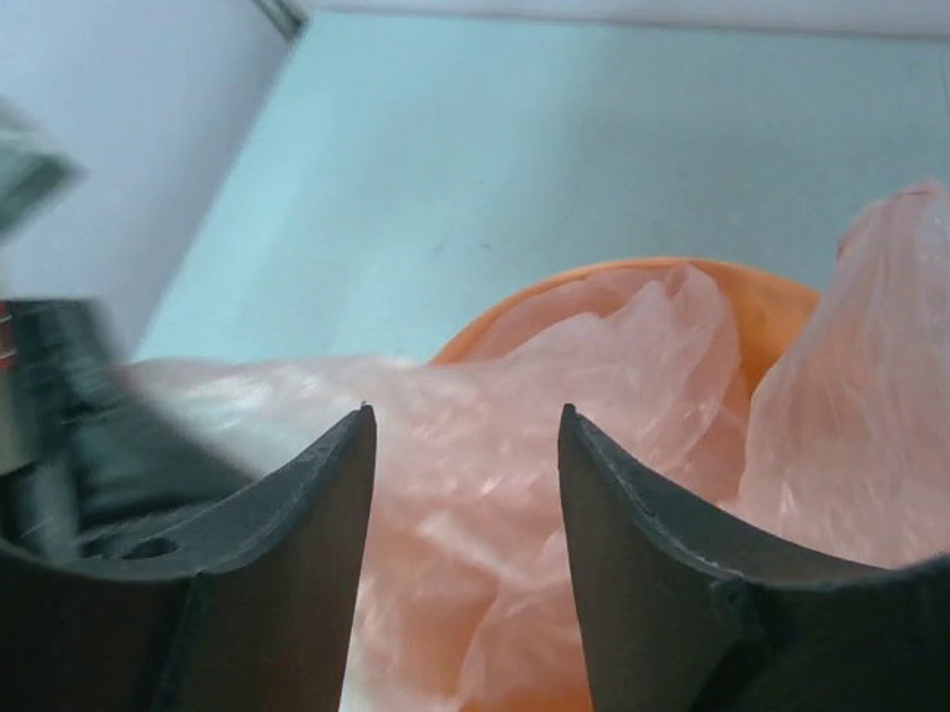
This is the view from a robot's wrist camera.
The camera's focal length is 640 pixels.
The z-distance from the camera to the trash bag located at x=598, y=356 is 23.9 cm.
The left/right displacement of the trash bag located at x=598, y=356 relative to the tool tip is 4.9 cm right.
